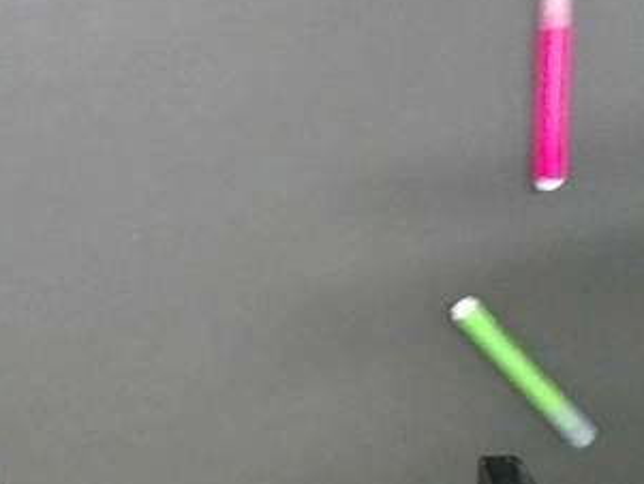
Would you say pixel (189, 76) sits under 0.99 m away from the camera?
yes
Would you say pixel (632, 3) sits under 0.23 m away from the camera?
no
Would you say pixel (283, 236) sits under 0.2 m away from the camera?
no
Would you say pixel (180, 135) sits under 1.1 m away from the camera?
yes
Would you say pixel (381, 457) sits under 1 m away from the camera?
yes
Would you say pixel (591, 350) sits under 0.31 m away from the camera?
no
